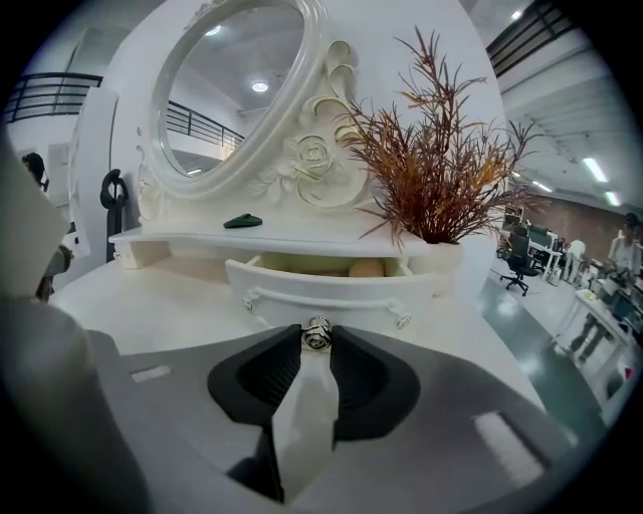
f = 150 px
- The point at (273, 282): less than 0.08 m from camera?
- No.
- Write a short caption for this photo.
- Gripper at a white vanity drawer
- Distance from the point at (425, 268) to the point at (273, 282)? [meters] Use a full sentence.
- Measured in 3D, the distance from the point at (273, 282) to the point at (425, 268) is 0.170 m.
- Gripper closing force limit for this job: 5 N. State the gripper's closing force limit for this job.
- 5 N
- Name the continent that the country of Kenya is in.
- Africa
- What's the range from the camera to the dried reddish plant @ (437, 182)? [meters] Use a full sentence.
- In camera coordinates, the dried reddish plant @ (437, 182) has a depth of 0.132 m.
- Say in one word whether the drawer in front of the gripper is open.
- Yes
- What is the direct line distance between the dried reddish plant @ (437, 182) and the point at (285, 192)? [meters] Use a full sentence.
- The dried reddish plant @ (437, 182) and the point at (285, 192) are 0.216 m apart.
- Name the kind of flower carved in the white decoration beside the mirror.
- A rose
